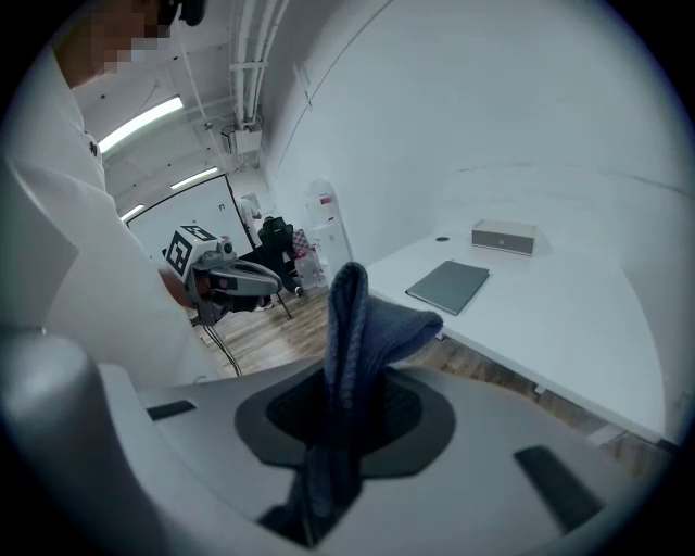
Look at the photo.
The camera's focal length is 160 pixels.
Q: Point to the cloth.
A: (357, 325)
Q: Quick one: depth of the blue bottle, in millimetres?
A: I don't see the blue bottle anywhere in the frame.
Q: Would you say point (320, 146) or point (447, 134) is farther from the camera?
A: Point (320, 146) is deeper.
